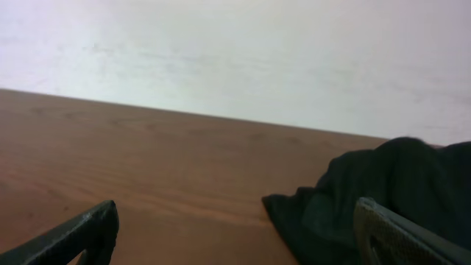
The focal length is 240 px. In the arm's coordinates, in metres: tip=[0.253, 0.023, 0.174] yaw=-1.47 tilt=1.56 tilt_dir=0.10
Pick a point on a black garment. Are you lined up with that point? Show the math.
Black garment: pixel (413, 176)
Where the gripper would land if it went straight down: below the picture
Error right in the picture ≈ 0.259 m
Error up in the picture ≈ 0.203 m
Picture right, in the arm's axes = (cos(yaw), sin(yaw)) = (cos(-1.47), sin(-1.47)) = (0.101, -0.995)
Picture up, in the arm's axes = (-sin(yaw), cos(yaw)) = (0.995, 0.101)
Move = error right × picture right + error up × picture up = 0.259 × (0.101, -0.995) + 0.203 × (0.995, 0.101) = (0.228, -0.237) m
Target = tip + move = (0.253, 0.023) + (0.228, -0.237) = (0.481, -0.214) m
Distance to move = √(0.228² + (-0.237)²) = 0.329 m
Lined up (within 0.02 m)? 0.329 ≥ 0.02, so no
